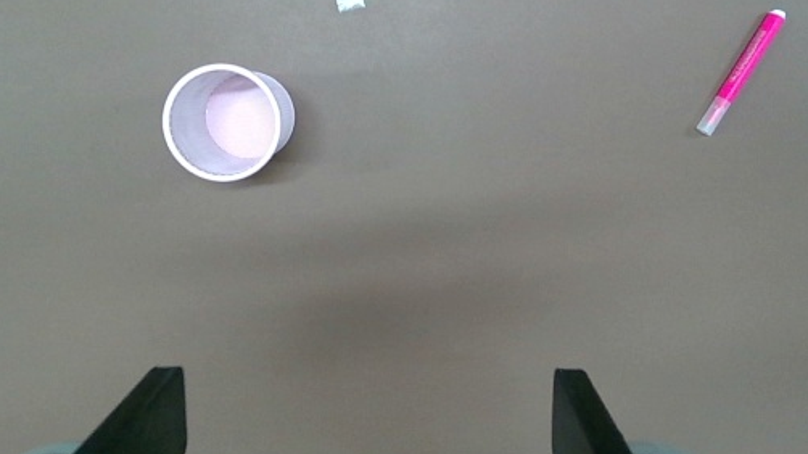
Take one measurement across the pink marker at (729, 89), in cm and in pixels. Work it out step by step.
Physical size ~ 12.9 cm
Endpoints: (702, 133), (780, 11)
Size in pixels = sqrt((780 - 702)**2 + (133 - 11)**2) = 145 px
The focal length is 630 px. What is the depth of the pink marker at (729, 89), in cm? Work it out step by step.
Distance from the camera = focal length * physical size / size in pixels = 630 * 12.9 / 145 = 56.0 cm
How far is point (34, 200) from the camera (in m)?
0.56
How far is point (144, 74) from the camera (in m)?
0.55
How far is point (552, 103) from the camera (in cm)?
56.9
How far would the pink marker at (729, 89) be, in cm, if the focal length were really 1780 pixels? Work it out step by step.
Distance from the camera = focal length * physical size / size in pixels = 1780 * 12.9 / 145 = 158.4 cm
